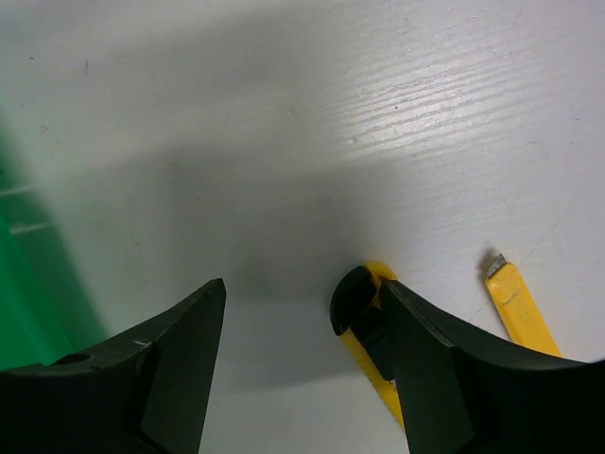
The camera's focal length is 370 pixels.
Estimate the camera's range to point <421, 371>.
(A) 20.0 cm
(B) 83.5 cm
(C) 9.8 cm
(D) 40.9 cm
C
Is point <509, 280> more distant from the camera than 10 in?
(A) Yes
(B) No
B
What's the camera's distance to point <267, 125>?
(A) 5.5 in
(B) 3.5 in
A
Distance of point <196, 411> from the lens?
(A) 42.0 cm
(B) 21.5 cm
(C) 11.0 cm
C
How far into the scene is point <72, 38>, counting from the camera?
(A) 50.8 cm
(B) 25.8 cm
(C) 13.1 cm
C
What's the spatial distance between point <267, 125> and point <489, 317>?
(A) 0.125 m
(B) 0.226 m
A
